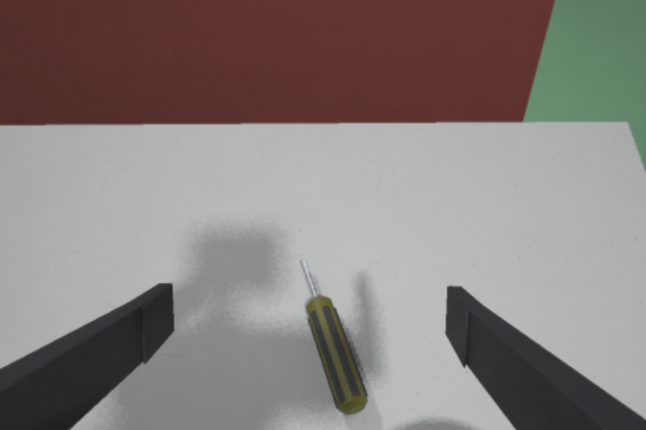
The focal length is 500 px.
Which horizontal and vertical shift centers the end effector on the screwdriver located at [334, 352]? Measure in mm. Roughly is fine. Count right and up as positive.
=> [+7, -68]
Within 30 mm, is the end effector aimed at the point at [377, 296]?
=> No.
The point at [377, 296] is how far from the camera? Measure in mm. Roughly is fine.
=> 332
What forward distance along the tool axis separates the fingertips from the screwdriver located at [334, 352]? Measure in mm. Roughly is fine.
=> 119
